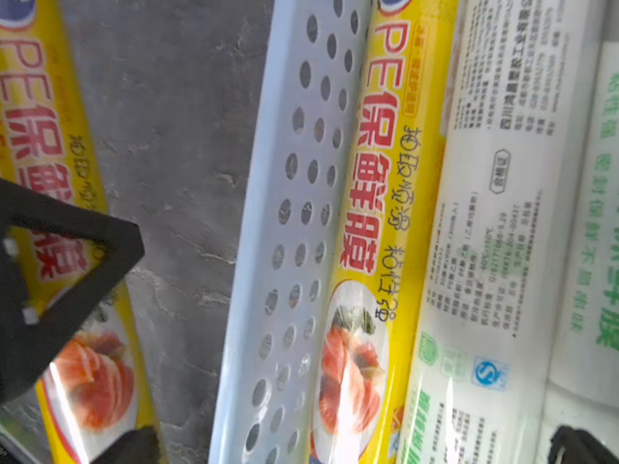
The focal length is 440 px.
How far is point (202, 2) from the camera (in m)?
0.242
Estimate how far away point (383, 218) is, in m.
0.164
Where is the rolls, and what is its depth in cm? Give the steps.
Pixel: (494, 237)
Endpoints: (436, 211), (569, 231)
Size in the image = √((569 - 436)² + (231 - 211)²) = 134 px
Actual size ≈ 4.2 cm
Depth = focal length · actual size / size in the image = 440 · 4.2 / 134 = 13.8 cm
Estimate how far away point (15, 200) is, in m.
0.137
